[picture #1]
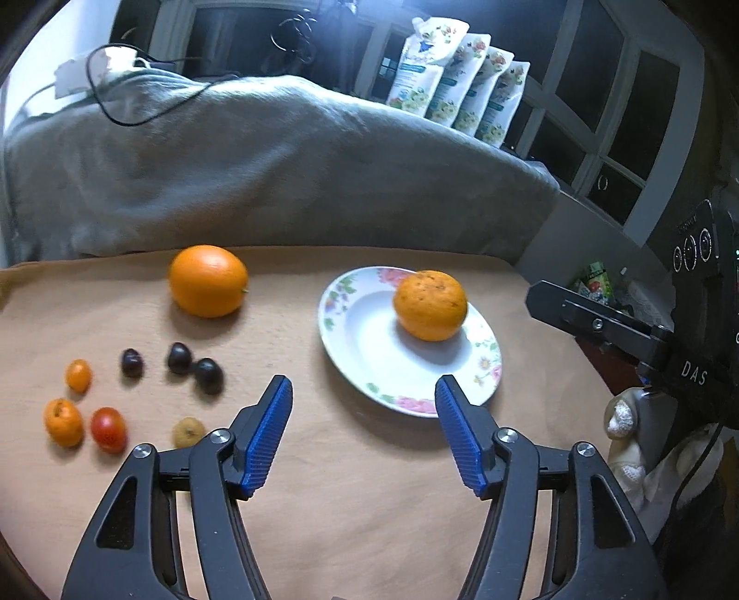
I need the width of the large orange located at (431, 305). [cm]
7
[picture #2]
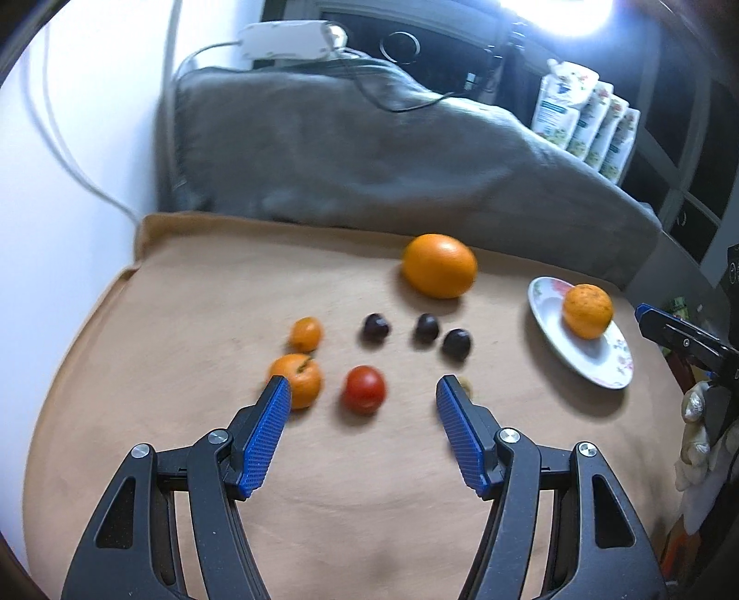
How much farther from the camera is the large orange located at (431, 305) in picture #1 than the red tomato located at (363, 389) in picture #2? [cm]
7
